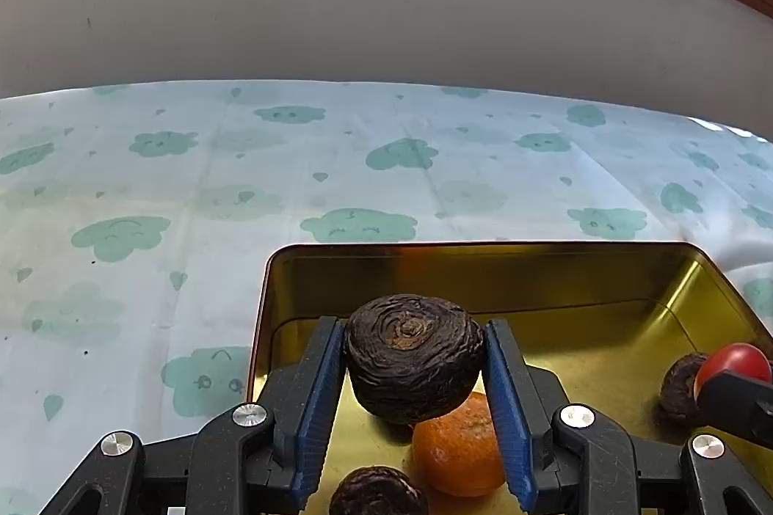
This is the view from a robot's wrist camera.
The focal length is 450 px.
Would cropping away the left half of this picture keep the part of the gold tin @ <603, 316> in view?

yes

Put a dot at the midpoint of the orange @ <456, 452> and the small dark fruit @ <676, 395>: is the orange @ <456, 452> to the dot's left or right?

left

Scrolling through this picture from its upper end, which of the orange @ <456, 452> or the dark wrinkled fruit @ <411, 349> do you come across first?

the dark wrinkled fruit

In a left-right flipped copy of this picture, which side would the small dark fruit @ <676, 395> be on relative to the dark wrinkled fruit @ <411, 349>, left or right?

left

